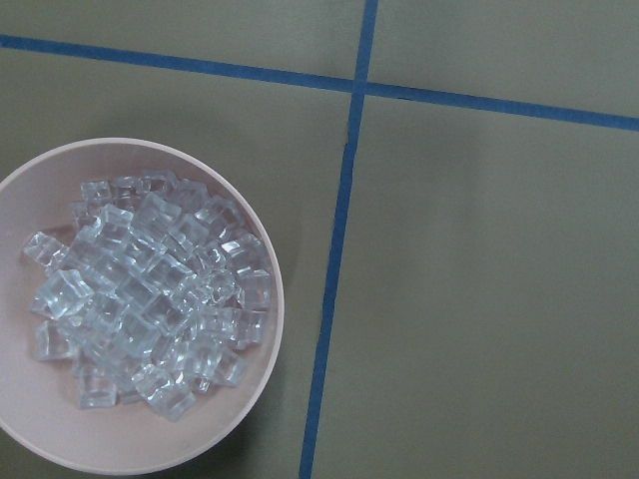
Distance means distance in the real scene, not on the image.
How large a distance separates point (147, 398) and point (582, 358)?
0.332m

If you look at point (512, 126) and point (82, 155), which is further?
point (512, 126)

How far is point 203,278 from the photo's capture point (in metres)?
0.317

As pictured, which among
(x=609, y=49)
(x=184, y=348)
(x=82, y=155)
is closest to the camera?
(x=82, y=155)

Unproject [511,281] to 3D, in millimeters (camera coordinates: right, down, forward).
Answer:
(152, 35, 367)

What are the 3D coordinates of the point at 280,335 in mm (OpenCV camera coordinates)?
(-24, 58, 276)

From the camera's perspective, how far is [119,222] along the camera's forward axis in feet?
1.042

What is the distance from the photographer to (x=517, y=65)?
0.365 meters

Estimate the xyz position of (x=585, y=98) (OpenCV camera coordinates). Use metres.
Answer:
(0.210, -0.111, 0.364)

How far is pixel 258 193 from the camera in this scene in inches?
14.52

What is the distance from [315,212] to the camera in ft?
1.209

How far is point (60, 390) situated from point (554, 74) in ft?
1.438

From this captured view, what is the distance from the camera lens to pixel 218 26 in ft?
1.206

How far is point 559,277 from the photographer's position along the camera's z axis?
367 mm

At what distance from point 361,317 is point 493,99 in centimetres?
20.3

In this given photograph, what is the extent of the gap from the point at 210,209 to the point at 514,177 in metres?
0.237

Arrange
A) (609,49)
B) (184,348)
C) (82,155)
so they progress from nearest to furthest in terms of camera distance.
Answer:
(82,155) → (184,348) → (609,49)

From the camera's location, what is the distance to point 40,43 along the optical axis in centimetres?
37.0

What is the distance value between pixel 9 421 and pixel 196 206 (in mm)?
175

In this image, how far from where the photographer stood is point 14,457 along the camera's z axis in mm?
371

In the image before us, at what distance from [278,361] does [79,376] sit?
14.4 centimetres

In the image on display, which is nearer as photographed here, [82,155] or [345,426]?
[82,155]

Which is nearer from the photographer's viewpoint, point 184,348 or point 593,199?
point 184,348
